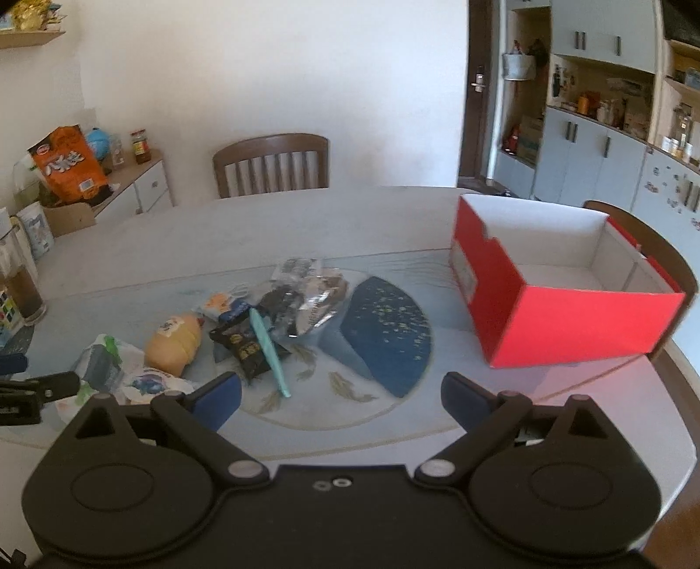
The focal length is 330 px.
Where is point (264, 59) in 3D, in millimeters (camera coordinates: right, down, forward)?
(-298, -901, 958)

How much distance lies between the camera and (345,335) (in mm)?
361

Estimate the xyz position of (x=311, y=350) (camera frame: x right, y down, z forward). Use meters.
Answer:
(-0.035, 0.055, 0.345)

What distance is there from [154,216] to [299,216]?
36.1cm

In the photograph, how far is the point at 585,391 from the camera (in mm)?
278

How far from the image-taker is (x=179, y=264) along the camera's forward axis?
0.48m

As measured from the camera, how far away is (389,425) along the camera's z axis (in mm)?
273

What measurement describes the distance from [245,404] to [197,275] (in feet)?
0.82

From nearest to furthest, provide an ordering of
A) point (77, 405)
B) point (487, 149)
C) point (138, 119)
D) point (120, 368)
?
point (77, 405) → point (120, 368) → point (138, 119) → point (487, 149)

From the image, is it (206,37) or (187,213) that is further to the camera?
(206,37)

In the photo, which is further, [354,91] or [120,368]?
[354,91]

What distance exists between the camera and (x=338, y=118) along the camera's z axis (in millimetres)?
1161

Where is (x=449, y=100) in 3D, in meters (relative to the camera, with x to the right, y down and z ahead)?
(0.449, -0.844, 1.144)

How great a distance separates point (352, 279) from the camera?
441 mm

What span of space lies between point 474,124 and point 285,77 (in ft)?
7.99

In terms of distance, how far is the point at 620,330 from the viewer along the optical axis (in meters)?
0.27

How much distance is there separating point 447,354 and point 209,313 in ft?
0.92

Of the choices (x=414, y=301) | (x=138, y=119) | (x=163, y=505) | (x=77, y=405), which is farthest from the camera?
(x=138, y=119)

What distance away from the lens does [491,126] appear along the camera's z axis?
2608 millimetres

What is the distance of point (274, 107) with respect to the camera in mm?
1094

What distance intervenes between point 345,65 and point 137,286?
3.621ft

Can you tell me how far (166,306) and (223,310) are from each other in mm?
106

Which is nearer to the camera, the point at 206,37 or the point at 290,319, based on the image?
the point at 290,319
